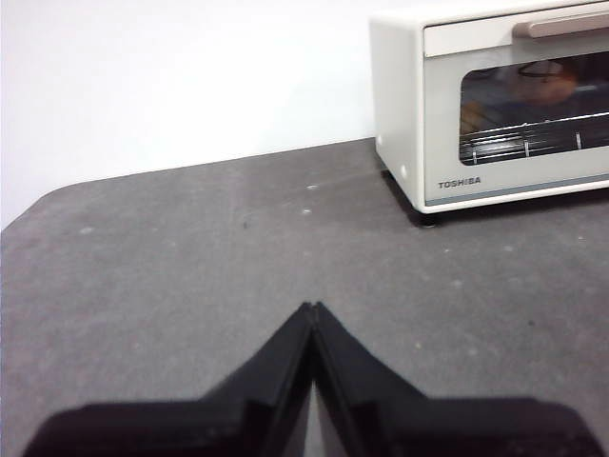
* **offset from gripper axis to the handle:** 19.8 cm right / 10.2 cm up
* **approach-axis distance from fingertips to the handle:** 26.0 cm
